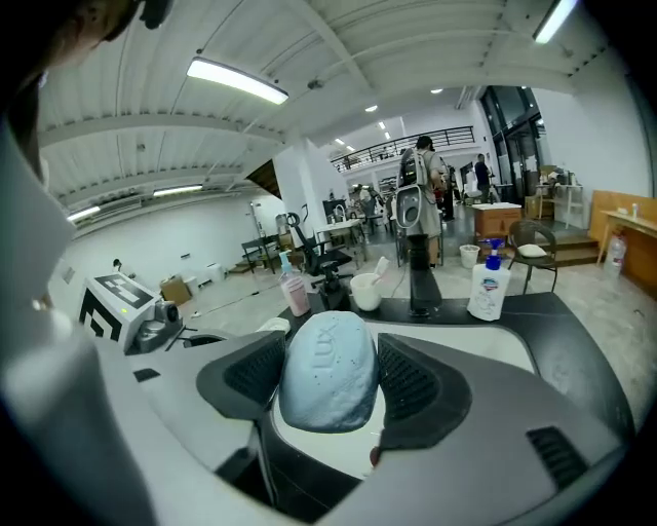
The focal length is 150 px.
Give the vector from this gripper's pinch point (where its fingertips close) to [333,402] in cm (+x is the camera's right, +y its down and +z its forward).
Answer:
(0.8, 2.1, -4.4)

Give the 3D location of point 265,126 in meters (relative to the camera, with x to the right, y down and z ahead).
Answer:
(-1.219, -2.416, 2.246)

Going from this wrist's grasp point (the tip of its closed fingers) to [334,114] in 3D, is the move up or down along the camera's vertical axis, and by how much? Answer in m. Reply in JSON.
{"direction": "up", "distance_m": 2.511}

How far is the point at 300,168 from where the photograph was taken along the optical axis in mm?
2741

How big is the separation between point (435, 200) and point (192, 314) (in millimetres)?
4209

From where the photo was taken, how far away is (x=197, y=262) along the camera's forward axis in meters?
3.81

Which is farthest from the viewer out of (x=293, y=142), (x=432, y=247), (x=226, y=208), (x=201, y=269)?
(x=226, y=208)

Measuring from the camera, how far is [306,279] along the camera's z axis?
8.811ft

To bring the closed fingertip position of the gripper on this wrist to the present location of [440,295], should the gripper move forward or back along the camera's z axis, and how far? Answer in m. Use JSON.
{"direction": "forward", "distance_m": 0.099}

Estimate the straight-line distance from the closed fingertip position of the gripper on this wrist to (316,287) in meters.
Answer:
2.25

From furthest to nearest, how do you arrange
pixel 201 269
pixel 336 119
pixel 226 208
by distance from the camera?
pixel 226 208, pixel 201 269, pixel 336 119

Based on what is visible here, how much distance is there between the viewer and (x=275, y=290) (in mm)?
2569

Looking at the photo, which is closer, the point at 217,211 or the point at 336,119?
the point at 336,119

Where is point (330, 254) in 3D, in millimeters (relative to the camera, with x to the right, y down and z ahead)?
(-15, -40, 1909)

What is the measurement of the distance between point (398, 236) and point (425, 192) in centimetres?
89.7

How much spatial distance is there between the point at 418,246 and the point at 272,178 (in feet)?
16.23

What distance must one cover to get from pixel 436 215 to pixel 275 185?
4537 mm

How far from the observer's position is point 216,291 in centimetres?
322.8

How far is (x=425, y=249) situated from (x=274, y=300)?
2288 mm

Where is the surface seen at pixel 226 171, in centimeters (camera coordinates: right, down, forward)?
(-265.2, -218.6, 319.5)

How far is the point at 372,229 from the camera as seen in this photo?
3.66 m

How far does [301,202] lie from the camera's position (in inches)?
141.36

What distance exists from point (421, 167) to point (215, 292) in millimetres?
4526

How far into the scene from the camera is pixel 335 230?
275.7cm

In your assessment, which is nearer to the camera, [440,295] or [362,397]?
[362,397]

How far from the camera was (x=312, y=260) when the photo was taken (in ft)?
6.01

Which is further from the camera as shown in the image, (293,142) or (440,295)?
(293,142)
